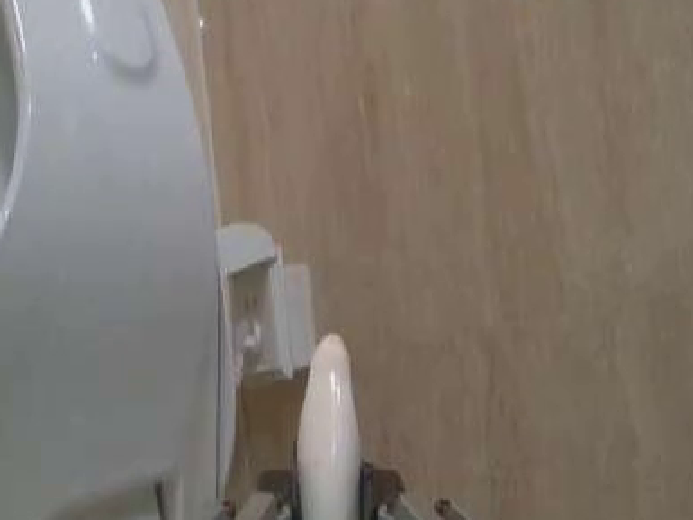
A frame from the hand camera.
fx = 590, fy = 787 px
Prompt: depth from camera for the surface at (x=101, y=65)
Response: Approximately 24.5 cm.

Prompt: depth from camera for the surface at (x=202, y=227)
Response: Approximately 26.6 cm.

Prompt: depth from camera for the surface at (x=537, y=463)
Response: Approximately 49.6 cm.

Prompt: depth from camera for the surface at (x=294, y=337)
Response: Approximately 66.3 cm.

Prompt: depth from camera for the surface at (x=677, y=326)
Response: Approximately 42.6 cm.

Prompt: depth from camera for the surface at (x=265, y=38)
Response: Approximately 72.9 cm.

